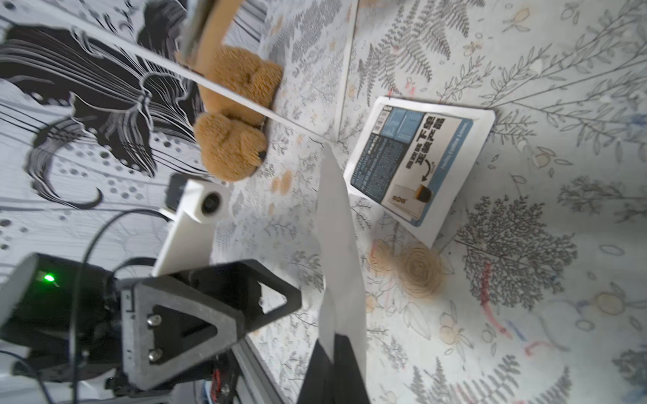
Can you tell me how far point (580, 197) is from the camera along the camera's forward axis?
125 millimetres

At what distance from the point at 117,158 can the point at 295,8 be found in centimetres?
52.0

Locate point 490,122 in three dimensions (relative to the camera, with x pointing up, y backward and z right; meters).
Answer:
(0.048, -0.162, 0.110)

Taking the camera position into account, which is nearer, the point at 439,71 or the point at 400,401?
the point at 400,401

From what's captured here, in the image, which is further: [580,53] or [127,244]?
[127,244]

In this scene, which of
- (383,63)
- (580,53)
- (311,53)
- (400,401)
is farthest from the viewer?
(311,53)

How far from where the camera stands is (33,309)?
0.194 meters

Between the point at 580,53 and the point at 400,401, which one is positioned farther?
the point at 400,401

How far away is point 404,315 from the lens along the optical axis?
19.1 centimetres

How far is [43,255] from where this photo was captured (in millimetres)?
204

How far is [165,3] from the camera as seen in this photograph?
650mm

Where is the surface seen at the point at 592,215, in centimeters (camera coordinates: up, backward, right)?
(-0.6, -12.1, 13.3)

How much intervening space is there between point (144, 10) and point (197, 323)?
0.751 meters

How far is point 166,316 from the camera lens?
184mm

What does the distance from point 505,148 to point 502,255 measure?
0.064 meters

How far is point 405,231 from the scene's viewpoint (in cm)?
20.6

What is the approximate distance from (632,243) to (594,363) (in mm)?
54

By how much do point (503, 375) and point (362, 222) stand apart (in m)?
0.146

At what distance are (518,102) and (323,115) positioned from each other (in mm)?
235

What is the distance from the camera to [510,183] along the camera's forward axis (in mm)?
152

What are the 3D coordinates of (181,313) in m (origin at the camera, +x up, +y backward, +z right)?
(-0.076, -0.188, -0.103)

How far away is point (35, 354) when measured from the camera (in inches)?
8.96

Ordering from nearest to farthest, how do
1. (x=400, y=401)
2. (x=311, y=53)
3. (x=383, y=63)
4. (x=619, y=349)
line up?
(x=619, y=349) < (x=400, y=401) < (x=383, y=63) < (x=311, y=53)
